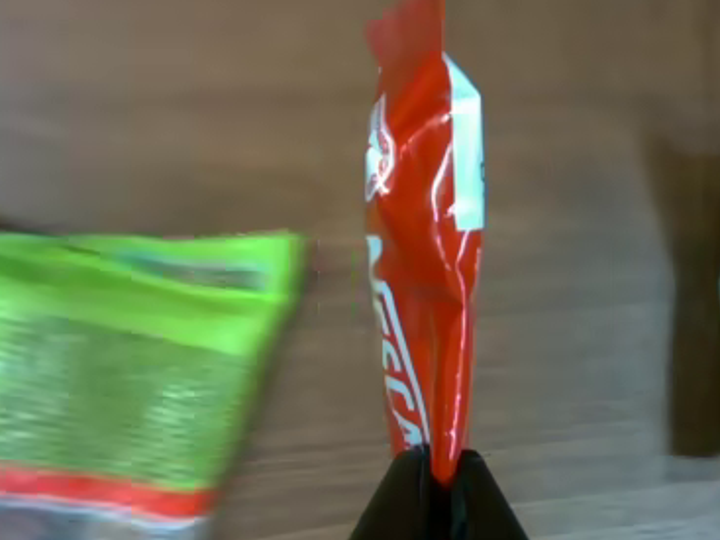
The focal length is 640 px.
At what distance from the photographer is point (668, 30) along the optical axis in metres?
0.225

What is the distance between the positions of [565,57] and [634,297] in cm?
9.1

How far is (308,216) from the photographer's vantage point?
21.0 centimetres

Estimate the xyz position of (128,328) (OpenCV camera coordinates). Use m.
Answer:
(-0.062, 0.016, 0.184)

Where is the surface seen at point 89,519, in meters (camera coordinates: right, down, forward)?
(-0.072, 0.067, 0.183)

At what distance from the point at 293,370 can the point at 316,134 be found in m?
0.077

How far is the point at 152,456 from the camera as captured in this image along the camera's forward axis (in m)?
0.185

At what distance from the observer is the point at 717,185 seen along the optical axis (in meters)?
0.228

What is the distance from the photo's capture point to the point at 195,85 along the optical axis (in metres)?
0.205

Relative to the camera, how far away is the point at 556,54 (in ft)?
0.720

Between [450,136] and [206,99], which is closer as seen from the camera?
[450,136]

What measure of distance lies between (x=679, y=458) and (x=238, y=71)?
0.684ft

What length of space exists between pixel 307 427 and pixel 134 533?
0.183 ft

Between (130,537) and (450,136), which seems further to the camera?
(130,537)

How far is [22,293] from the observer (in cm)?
17.9

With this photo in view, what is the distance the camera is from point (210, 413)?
189mm

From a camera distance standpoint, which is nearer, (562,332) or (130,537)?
(130,537)
